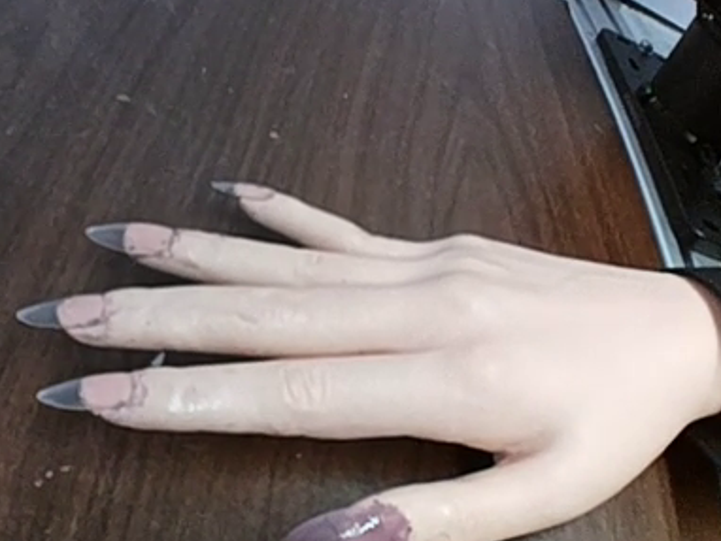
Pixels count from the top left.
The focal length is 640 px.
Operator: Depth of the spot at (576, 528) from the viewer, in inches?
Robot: 6.2 inches
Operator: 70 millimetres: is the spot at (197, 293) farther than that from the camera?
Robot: yes
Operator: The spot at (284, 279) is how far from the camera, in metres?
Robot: 0.155 metres
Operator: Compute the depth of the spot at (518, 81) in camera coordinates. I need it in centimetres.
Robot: 30.9 centimetres
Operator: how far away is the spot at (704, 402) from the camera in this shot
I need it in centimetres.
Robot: 16.5 centimetres
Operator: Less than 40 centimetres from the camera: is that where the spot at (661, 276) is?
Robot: yes
